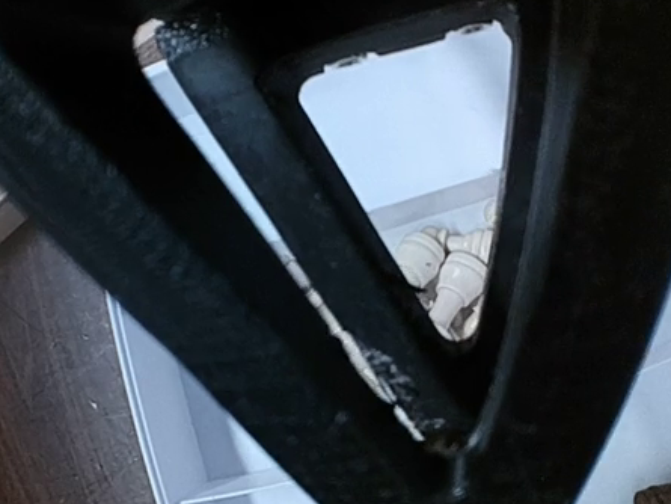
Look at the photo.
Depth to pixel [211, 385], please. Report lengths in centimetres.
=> 4.0
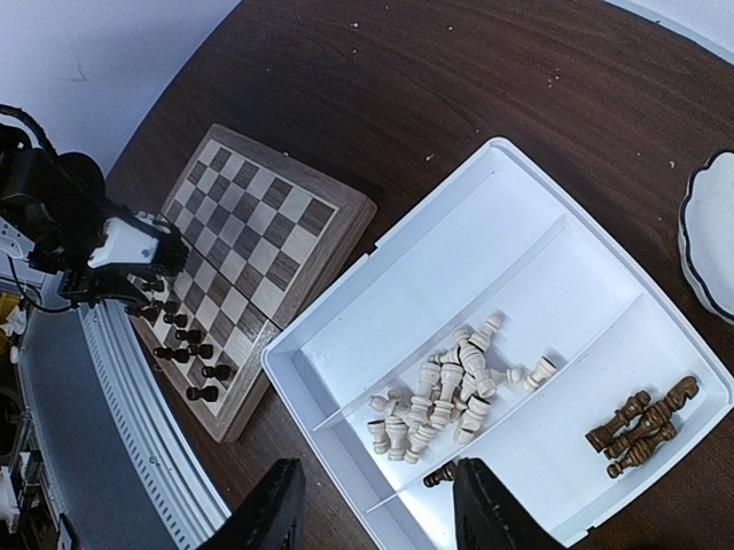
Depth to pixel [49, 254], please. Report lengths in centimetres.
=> 27.6
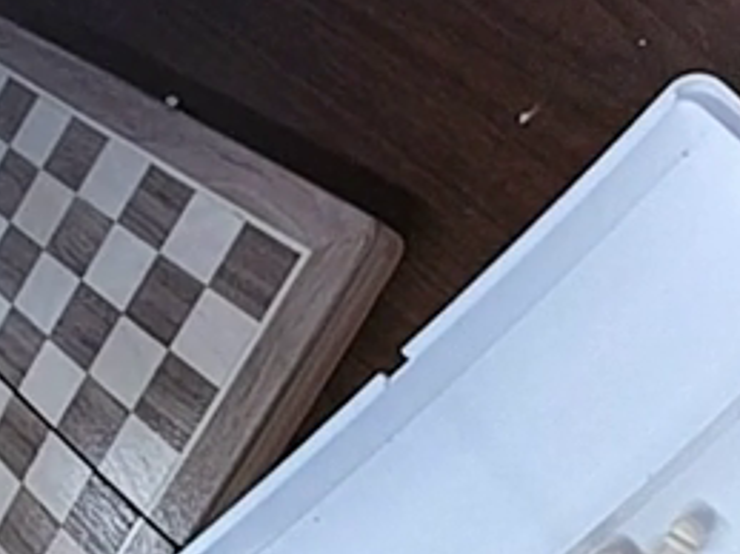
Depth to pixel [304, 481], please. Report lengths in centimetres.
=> 33.1
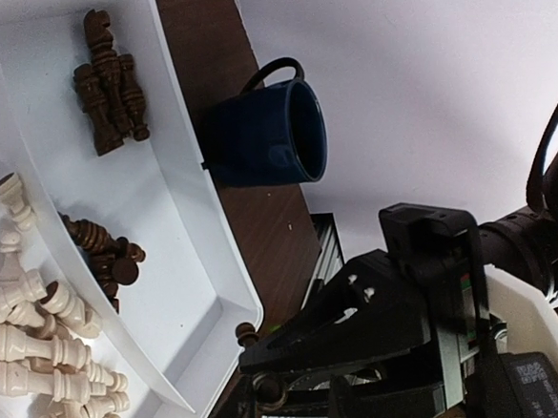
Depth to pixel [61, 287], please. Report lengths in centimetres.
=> 13.2
